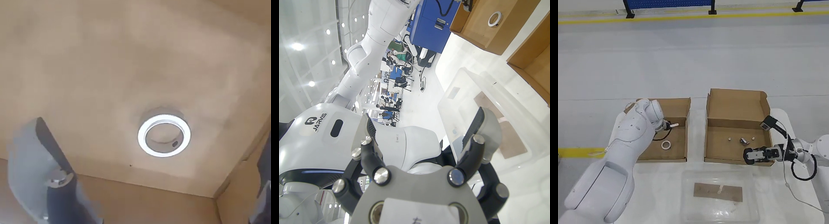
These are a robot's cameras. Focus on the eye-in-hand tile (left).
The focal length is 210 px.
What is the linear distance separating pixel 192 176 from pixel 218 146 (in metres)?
0.05

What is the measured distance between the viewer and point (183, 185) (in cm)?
24.0

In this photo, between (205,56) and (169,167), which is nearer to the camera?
(205,56)

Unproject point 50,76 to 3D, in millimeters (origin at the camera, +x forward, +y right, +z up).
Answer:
(187, -70, 29)

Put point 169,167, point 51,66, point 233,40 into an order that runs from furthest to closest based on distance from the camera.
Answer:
point 169,167, point 51,66, point 233,40

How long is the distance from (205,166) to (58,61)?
0.581 ft

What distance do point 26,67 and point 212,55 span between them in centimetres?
15.2

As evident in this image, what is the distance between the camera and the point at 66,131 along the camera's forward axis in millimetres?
213

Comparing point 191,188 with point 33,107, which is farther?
point 191,188

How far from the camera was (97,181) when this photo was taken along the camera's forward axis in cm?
23.4

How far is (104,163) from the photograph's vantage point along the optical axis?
0.23 m

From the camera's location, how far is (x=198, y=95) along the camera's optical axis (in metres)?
0.18

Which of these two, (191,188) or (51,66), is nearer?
(51,66)

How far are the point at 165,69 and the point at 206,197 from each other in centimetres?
17.1

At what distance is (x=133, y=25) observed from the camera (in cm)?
16.2

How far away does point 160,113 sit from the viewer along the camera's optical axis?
188 millimetres

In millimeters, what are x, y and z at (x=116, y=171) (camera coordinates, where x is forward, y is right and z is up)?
(233, -20, -66)

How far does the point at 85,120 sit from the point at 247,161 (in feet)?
0.57

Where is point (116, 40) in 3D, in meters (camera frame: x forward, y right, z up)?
(0.169, -0.014, 0.055)

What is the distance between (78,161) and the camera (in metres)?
0.23

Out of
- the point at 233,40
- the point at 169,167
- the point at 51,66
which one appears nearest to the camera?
the point at 233,40

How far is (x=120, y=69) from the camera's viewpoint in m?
0.18

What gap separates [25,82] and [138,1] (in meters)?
0.12
